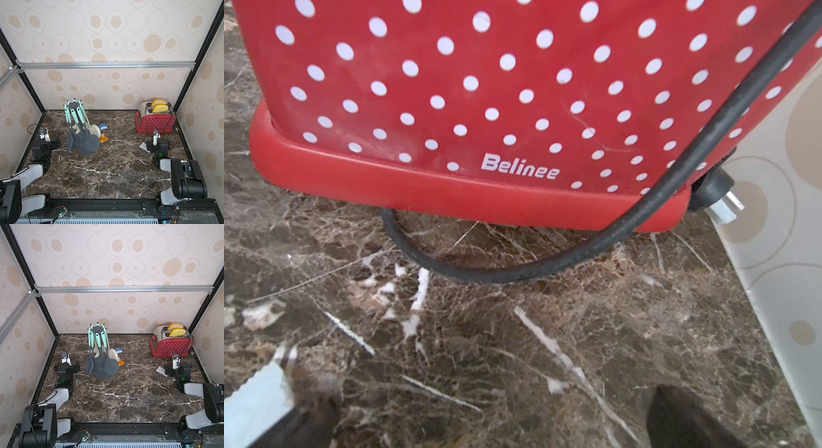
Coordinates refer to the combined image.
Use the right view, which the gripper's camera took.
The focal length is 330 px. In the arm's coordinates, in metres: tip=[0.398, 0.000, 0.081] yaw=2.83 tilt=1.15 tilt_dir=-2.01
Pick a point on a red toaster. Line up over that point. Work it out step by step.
Red toaster: at (483, 50)
Spot straight below the gripper: (455, 437)
Gap right in the picture ≈ -0.017 m (measured in the arm's xy plane; from this camera angle, the point appears right of the landing spot)
Gap up in the picture ≈ 0.105 m
Picture right, in the arm's axes = (cos(yaw), sin(yaw)) = (cos(2.83), sin(2.83)) = (-0.952, 0.307)
Picture up, in the arm's axes = (-sin(yaw), cos(yaw)) = (-0.307, -0.952)
Move = gap right * picture right + gap up * picture up = -0.017 * (-0.952, 0.307) + 0.105 * (-0.307, -0.952) = (-0.016, -0.105) m
New position = tip + move = (0.398, 0.000) + (-0.016, -0.105) = (0.382, -0.105) m
Length of the move = sqrt((-0.016)^2 + (-0.105)^2) = 0.106 m
Lined up already (within 0.02 m)? 0.106 >= 0.02, so no
